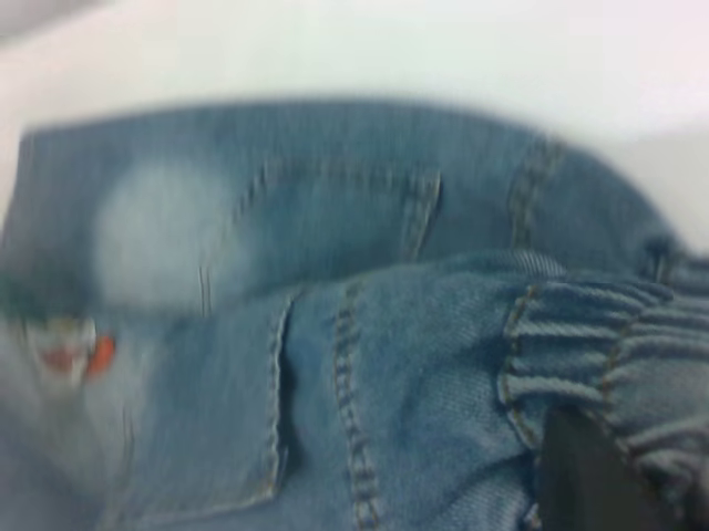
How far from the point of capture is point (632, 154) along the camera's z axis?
0.22 metres

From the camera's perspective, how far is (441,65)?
0.922 feet

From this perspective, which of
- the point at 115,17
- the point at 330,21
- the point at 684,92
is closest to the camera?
the point at 684,92

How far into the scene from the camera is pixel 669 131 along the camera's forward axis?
0.22m

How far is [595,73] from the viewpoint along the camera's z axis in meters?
0.24

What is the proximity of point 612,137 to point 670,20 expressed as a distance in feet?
0.14

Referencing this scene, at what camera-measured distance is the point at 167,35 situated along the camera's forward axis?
0.42 metres

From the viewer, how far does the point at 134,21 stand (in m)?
0.45

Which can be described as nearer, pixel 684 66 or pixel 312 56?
pixel 684 66

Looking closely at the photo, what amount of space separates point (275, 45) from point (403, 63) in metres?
0.09

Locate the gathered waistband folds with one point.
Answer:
(576, 354)

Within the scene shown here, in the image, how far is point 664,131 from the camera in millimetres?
219

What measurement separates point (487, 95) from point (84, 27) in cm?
35.0

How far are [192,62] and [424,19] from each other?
0.16 meters

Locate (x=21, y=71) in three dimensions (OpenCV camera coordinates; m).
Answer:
(-0.261, -0.160, 0.543)

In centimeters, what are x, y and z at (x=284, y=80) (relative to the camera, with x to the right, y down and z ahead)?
(-3.3, -9.7, 34.0)

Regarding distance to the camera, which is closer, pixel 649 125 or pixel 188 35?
pixel 649 125

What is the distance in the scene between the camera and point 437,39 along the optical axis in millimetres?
285
